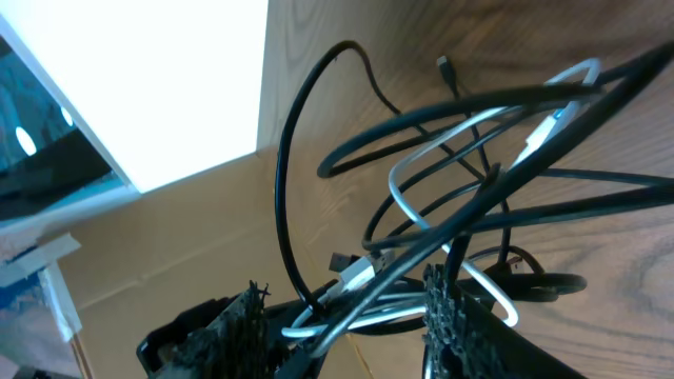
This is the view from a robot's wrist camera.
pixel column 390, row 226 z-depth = 51.6 cm.
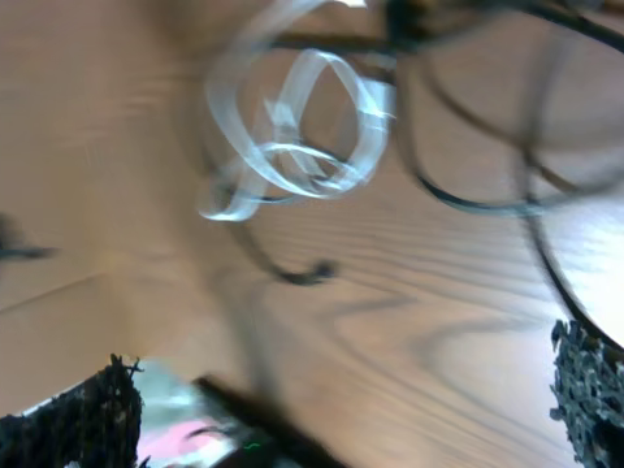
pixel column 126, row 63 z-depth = 48.1 cm.
